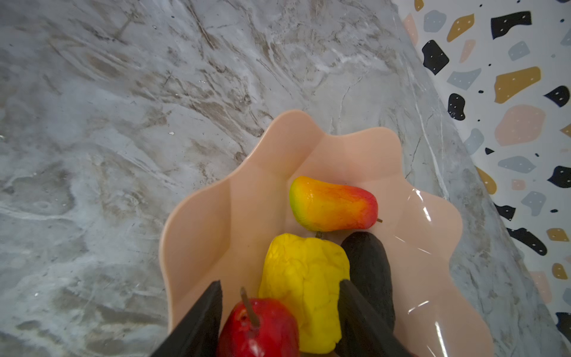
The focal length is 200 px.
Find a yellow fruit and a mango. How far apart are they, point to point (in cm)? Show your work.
Yellow fruit: pixel (305, 278), depth: about 12.4 cm
Mango: pixel (334, 204), depth: about 15.5 cm
Difference across the image: about 4.7 cm
Depth difference = 15.5 - 12.4 = 3.1 cm
Total distance = sqrt(difference across the image^2 + depth difference^2) = sqrt(4.7^2 + 3.1^2) = 5.6 cm
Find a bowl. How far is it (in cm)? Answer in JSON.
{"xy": [216, 216], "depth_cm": 12.5}
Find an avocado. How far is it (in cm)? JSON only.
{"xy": [367, 262], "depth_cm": 16.2}
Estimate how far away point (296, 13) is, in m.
0.272
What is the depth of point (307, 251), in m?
0.134
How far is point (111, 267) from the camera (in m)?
0.137
